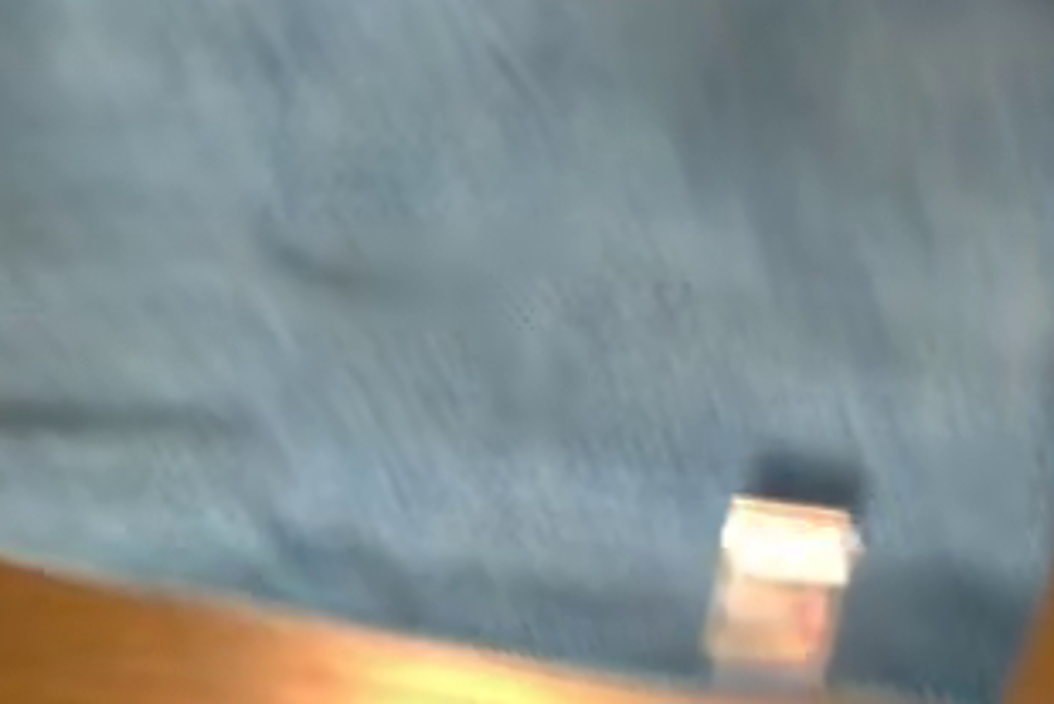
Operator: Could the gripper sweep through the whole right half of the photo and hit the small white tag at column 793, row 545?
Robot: yes
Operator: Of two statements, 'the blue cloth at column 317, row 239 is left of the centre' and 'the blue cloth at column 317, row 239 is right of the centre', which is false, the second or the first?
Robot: the second
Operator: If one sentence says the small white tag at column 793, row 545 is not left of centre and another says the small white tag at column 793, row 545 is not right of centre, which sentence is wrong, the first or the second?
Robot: the second
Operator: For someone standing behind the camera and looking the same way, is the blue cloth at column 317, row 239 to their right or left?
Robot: left
